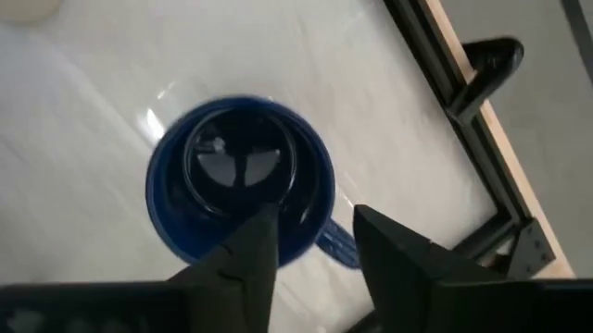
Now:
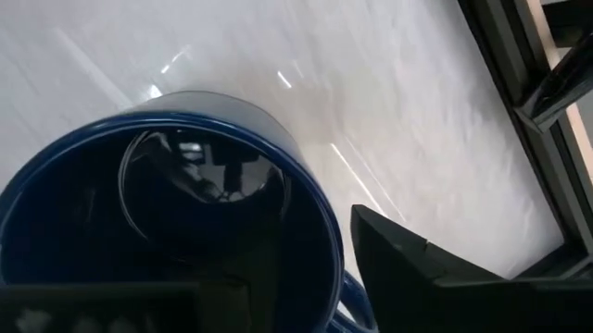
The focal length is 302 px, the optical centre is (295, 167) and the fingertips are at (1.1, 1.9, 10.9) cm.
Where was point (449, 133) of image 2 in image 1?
[407, 130]
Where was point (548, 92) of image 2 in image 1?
[465, 97]
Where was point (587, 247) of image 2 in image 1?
[510, 212]
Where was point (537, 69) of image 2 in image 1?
[458, 84]
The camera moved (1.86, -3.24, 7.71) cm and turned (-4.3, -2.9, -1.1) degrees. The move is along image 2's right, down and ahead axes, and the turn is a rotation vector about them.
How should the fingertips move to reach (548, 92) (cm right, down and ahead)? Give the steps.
In image 1: (465, 97)
Lens distortion: small
With the camera's turn undone = (465, 97) rotated by (4.3, 2.9, 1.1) degrees = (491, 74)
Shift in x = 491 − 548 = -57 px
Pixels from centre = 491 − 295 = 196 px
Depth = (focal length × move right − pixels from centre × move ahead) / shift = (302 × 1.86 − 196 × 7.71) / (-57) = (561.72 − 1511.16) / (-57) = -949.44 / (-57) = 16.7 cm
Right of the camera ≈ 14.2 cm
Down from the camera ≈ -4.2 cm
Offset = (right, down, depth) − fingertips = (14.2, -4.2, 16.7) − (1.1, 1.9, 10.9) = (13.1, -6.1, 5.8) cm
Between the fingers? no
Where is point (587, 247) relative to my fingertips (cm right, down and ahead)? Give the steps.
In image 1: (510, 212)
Lens distortion: small
With the camera's turn undone = (510, 212) rotated by (4.3, 2.9, 1.1) degrees = (531, 195)
Shift in x = 531 − 587 = -56 px
Pixels from centre = 531 − 295 = 236 px
Depth = (focal length × move right − pixels from centre × move ahead) / shift = (302 × 1.86 − 236 × 7.71) / (-56) = (561.72 − 1819.56) / (-56) = -1257.84 / (-56) = 22.5 cm
Right of the camera ≈ 22.1 cm
Down from the camera ≈ 6.1 cm
Offset = (right, down, depth) − fingertips = (22.1, 6.1, 22.5) − (1.1, 1.9, 10.9) = (21.0, 4.2, 11.6) cm
Between the fingers? no
